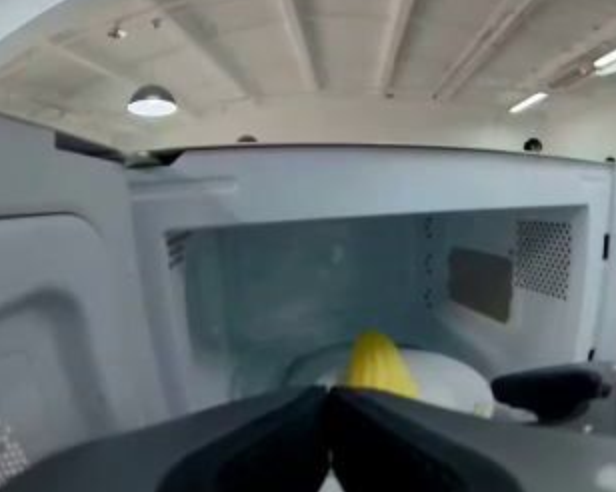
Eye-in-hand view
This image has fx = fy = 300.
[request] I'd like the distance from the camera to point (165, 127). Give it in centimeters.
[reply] 445.5 centimeters
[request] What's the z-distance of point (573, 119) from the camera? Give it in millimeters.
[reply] 3735 millimeters
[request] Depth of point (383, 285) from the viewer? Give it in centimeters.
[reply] 42.9 centimeters
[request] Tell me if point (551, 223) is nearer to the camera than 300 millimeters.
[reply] Yes
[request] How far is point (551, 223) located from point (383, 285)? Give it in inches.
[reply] 9.8 inches
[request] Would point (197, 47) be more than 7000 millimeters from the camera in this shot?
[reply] No
